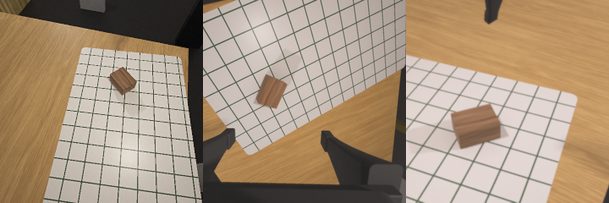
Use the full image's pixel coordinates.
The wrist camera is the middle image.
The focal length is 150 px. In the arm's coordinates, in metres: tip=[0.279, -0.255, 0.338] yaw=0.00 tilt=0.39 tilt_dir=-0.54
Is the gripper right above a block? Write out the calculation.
Block: pixel (271, 91)
Where the gripper would land: (246, 72)
Offset right in the image ≈ 0.060 m
Offset up in the image ≈ -0.047 m
Image right, in the arm's axes = (cos(yaw), sin(yaw)) = (cos(0.00), sin(0.00)) = (1.000, 0.000)
Image up, in the arm's axes = (-sin(yaw), cos(yaw)) = (0.000, 1.000)
Move = offset right × image right + offset up × image up = 0.060 × (1.000, 0.000) + (-0.047) × (0.000, 1.000) = (0.060, -0.047) m
Goal = tip + move = (0.279, -0.255) + (0.060, -0.047) = (0.339, -0.302) m
Distance to move = √(0.060² + (-0.047)²) = 0.076 m
Lined up (within 0.02 m)? 0.076 ≥ 0.02, so no
